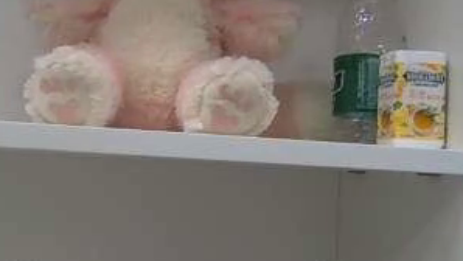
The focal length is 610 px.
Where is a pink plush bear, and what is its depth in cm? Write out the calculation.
Position in the image: (159, 50)
Edges: (39, 1), (297, 17)
Span in pixels = √((297 - 39)² + (17 - 1)²) = 258 px
Real span ≈ 23.5 cm
Distance = focal length × real span / span in pixels = 610 × 23.5 / 258 = 55.6 cm
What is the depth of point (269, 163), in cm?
44.1
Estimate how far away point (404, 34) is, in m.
0.559
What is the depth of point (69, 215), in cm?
65.5
